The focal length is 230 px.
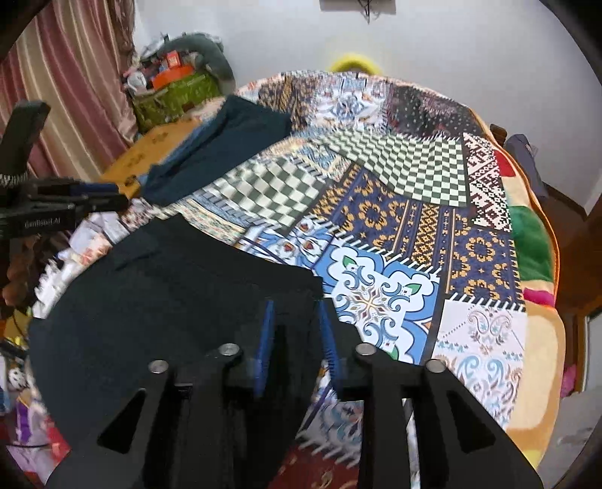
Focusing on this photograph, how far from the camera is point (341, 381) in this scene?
0.064 meters

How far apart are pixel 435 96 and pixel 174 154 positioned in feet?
2.266

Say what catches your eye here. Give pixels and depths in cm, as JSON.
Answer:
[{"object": "patchwork patterned bedspread", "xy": [395, 226], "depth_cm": 28.0}]

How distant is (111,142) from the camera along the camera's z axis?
1.152 m

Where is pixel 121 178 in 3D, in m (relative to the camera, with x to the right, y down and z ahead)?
(-0.556, -0.230, 0.582)

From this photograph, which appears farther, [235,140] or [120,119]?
[120,119]

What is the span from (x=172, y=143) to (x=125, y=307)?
2.308ft

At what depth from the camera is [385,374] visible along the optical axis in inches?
2.48

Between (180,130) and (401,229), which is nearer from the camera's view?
(401,229)

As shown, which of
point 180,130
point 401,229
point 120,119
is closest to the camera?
point 401,229

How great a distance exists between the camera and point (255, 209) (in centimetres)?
28.1

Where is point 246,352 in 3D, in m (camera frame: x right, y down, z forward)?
(-0.016, 0.036, 0.075)

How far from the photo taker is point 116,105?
3.663 feet

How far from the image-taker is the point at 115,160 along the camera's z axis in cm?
121.9

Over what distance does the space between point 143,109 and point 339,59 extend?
1.392 m

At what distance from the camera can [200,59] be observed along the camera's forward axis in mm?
1073

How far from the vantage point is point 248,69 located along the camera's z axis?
1.236m

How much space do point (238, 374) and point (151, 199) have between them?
0.458m
